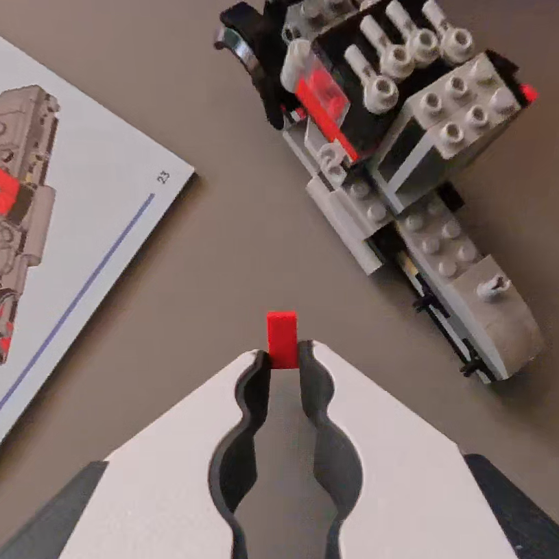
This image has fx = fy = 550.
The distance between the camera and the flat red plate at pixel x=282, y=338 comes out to 14.8cm.
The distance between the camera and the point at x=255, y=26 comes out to 16.8cm.
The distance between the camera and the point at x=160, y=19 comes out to 18.9cm.
